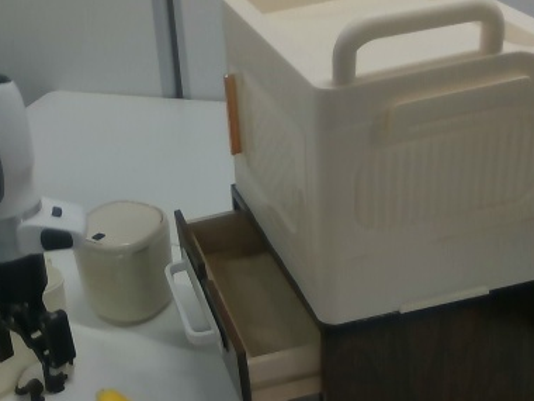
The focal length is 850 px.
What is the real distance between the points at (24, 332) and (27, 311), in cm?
2.6
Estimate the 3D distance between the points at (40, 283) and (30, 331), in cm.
5.7
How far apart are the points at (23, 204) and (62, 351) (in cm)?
17.2
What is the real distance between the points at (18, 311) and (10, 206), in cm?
13.3
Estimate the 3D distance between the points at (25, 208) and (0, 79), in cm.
12.7
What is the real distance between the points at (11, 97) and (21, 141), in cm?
4.2
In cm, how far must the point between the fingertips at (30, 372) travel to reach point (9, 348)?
4.5
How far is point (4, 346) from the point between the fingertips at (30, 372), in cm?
4.7
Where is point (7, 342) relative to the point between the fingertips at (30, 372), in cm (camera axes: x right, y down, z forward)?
-2.9, -3.3, 2.0
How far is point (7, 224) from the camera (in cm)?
83.4
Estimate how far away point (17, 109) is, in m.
0.803
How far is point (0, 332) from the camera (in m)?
0.987
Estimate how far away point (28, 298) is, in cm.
89.1
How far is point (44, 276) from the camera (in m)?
0.903
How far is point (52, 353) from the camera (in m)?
0.896
